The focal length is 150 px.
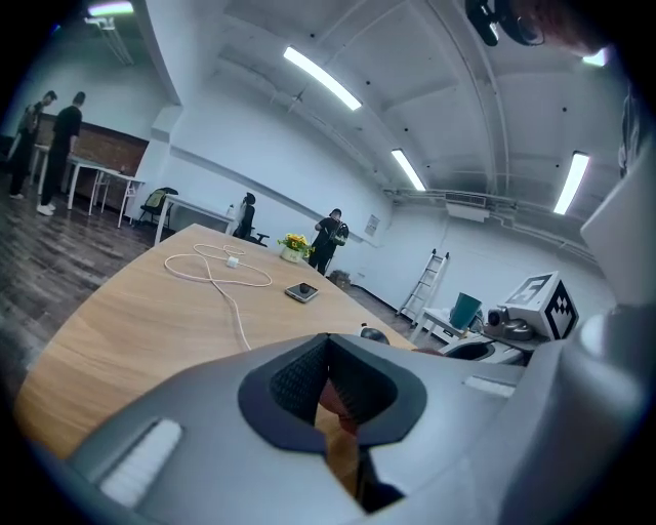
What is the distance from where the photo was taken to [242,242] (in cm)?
88.9

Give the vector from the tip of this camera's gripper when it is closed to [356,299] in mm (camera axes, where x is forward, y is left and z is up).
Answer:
(3361, -675, -883)

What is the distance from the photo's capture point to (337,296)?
0.68 meters

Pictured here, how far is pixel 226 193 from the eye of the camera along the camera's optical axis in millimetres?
2420

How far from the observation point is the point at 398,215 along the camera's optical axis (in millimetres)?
4520

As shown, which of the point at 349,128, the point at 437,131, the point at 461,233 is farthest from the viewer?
the point at 461,233

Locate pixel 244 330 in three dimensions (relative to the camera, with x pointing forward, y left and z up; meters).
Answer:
(0.247, 0.149, -0.130)

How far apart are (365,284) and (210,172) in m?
4.73

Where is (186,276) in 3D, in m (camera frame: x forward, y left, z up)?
(0.294, 0.336, -0.041)

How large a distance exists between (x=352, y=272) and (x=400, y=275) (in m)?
1.38

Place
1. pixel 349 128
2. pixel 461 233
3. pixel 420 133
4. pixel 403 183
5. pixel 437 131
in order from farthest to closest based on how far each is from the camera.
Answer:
pixel 403 183, pixel 461 233, pixel 349 128, pixel 420 133, pixel 437 131

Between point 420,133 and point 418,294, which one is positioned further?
point 418,294

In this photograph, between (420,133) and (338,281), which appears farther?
(338,281)

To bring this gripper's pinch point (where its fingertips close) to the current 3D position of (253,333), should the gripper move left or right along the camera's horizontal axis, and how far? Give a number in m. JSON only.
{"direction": "left", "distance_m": 0.141}

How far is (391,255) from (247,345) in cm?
458.1

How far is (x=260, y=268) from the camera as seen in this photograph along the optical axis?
61.0cm

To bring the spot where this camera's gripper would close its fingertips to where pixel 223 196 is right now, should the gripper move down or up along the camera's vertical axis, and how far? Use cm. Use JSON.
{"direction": "up", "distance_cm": 120.9}

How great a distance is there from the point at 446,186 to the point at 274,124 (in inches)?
158.71

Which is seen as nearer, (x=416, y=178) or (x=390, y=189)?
(x=416, y=178)

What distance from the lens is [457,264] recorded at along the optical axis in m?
2.94

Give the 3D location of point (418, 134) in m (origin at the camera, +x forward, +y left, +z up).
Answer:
(2.100, -1.664, 2.255)

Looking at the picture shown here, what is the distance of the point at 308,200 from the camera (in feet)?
10.47

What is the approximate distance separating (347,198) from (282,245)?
1.95 metres

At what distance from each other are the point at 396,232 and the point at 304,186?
2991mm

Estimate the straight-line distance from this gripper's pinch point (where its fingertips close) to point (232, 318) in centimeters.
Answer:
24.8

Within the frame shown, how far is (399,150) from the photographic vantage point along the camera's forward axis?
2065 millimetres

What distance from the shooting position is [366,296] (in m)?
4.13
